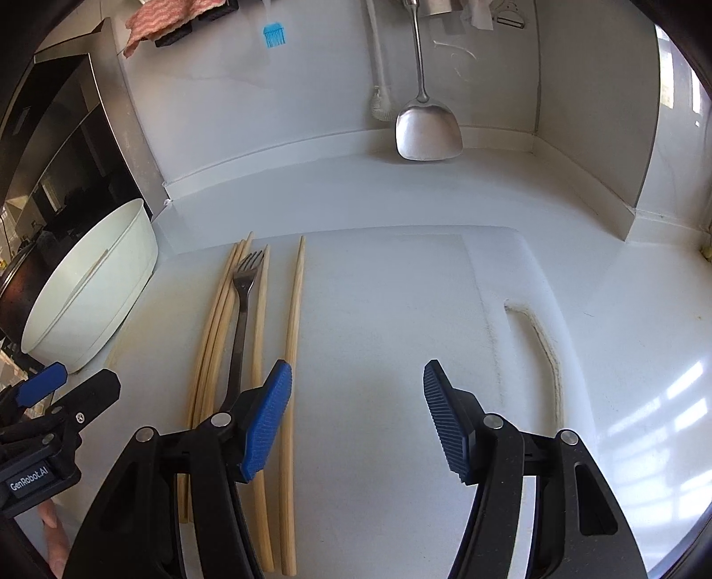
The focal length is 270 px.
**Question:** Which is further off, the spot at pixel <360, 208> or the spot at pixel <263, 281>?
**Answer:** spot at pixel <360, 208>

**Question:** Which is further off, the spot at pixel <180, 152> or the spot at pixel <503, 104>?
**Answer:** spot at pixel <180, 152>

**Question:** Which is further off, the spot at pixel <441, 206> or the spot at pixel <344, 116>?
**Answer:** spot at pixel <344, 116>

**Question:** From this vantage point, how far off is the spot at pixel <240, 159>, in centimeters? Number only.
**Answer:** 41.4

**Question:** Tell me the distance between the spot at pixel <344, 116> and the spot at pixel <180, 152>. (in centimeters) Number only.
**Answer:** 33.0

